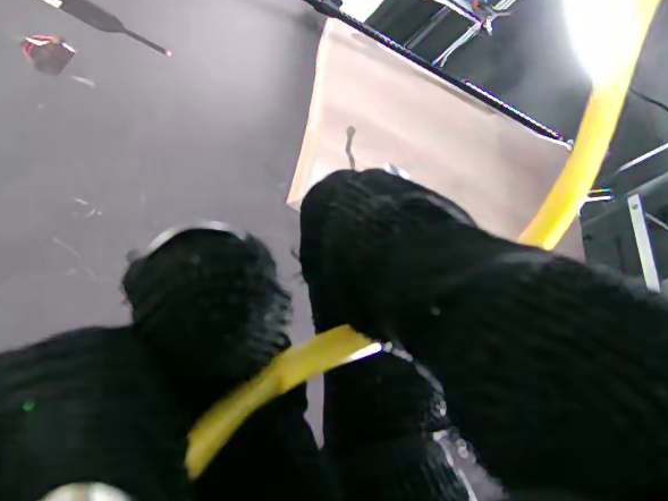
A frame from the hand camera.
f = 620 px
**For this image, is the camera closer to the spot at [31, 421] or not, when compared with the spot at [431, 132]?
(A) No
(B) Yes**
B

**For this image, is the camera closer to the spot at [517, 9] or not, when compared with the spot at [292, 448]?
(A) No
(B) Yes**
A

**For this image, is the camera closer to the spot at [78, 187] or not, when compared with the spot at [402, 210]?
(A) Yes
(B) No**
B

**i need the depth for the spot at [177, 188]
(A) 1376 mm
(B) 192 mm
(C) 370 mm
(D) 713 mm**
D

